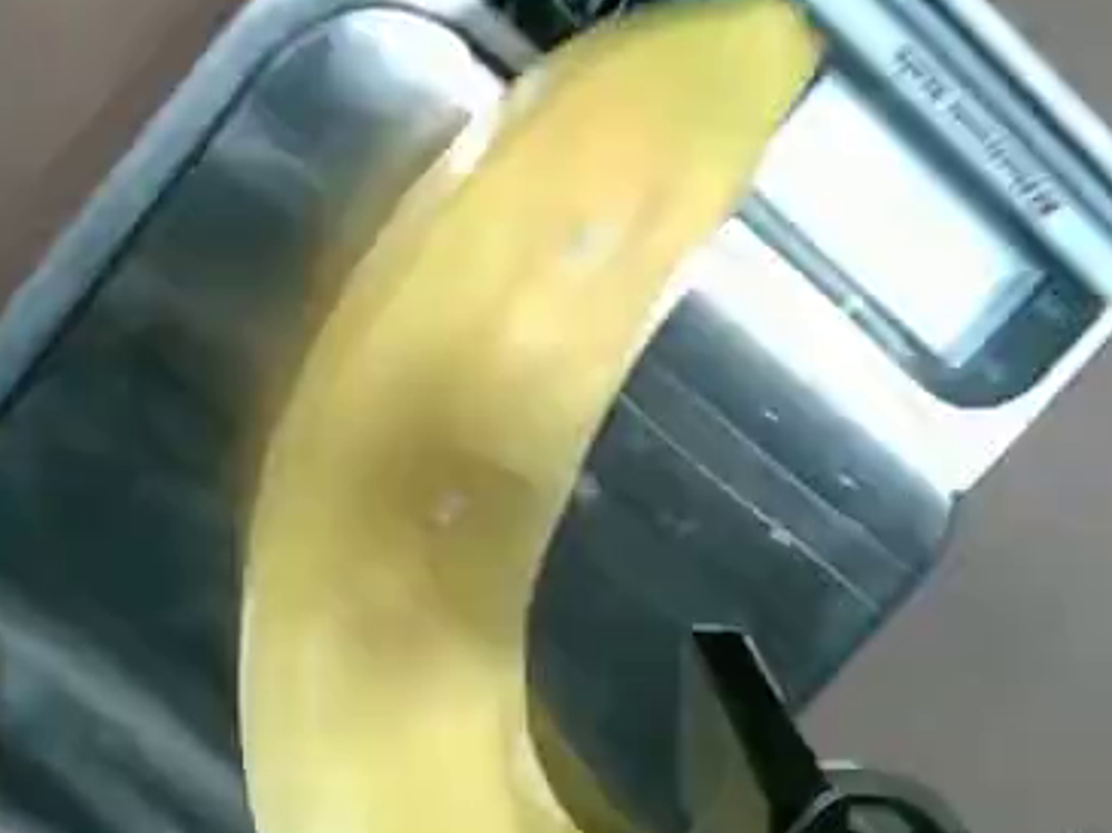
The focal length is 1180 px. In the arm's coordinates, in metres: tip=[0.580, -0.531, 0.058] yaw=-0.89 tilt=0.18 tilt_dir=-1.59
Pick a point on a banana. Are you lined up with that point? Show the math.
Banana: at (448, 524)
Going straight down, the gripper lands at: (342, 631)
Gap right in the picture ≈ 0.015 m
Gap up in the picture ≈ 0.014 m
Picture right, in the arm's axes = (cos(yaw), sin(yaw)) = (cos(-0.89), sin(-0.89)) = (0.629, -0.777)
Picture up, in the arm's axes = (-sin(yaw), cos(yaw)) = (0.777, 0.629)
Move = gap right * picture right + gap up * picture up = 0.015 * (0.629, -0.777) + 0.014 * (0.777, 0.629) = (0.020, -0.003) m
New position = tip + move = (0.580, -0.531) + (0.020, -0.003) = (0.600, -0.534) m
Length of the move = sqrt(0.020^2 + (-0.003)^2) = 0.02022 m
Lined up (within 0.02 m)? 0.02022 >= 0.02, so no
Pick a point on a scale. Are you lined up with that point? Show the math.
Scale: at (110, 430)
Going straight down, the gripper lands at: (342, 631)
Gap right in the picture ≈ -0.033 m
Gap up in the picture ≈ 0.018 m
Picture right, in the arm's axes = (cos(yaw), sin(yaw)) = (cos(-0.89), sin(-0.89)) = (0.629, -0.777)
Picture up, in the arm's axes = (-sin(yaw), cos(yaw)) = (0.777, 0.629)
Move = gap right * picture right + gap up * picture up = -0.033 * (0.629, -0.777) + 0.018 * (0.777, 0.629) = (-0.007, 0.037) m
New position = tip + move = (0.580, -0.531) + (-0.007, 0.037) = (0.573, -0.494) m
Length of the move = sqrt((-0.007)^2 + 0.037^2) = 0.038 m
Lined up (within 0.02 m)? 0.038 >= 0.02, so no
